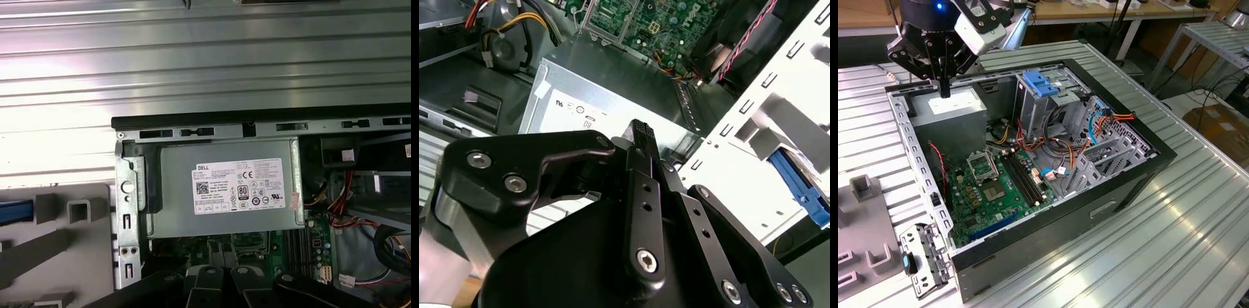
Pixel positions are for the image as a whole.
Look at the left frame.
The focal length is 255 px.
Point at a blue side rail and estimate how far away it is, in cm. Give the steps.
Pixel: (13, 212)
Endpoints: (15, 201), (17, 222)
Apparent size = sqrt((17 - 15)**2 + (222 - 201)**2) = 21 px
Actual size ~ 2.5 cm
Depth = focal length * actual size / apparent size = 255 * 2.5 / 21 = 30.4 cm
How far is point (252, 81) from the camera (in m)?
0.383
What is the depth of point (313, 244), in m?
0.347
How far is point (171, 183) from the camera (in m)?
0.214
